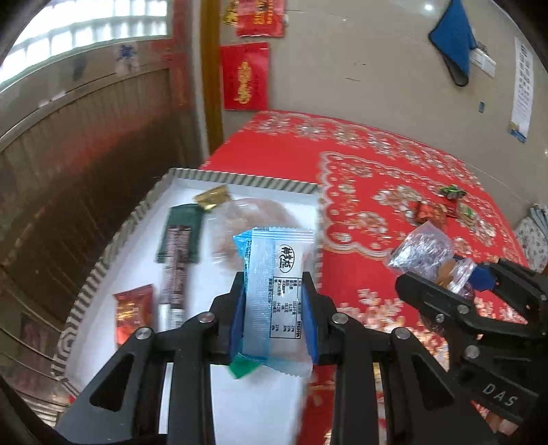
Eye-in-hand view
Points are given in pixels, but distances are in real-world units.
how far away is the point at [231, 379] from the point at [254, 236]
5.0 in.
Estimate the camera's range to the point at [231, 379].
5.5 in.
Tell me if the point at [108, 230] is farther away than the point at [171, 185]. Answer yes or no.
Yes.
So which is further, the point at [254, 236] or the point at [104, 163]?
The point at [104, 163].
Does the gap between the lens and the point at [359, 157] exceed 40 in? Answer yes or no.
No.
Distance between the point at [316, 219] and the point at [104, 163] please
17.0 in.
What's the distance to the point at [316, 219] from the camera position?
9.5 in.
